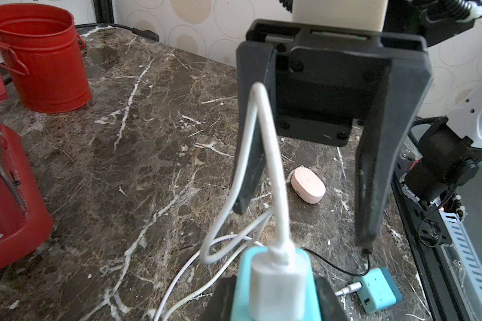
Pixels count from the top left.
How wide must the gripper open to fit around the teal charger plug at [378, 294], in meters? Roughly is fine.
It measures about 0.05 meters.
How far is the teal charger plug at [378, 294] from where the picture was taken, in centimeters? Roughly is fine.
Around 31 centimeters.
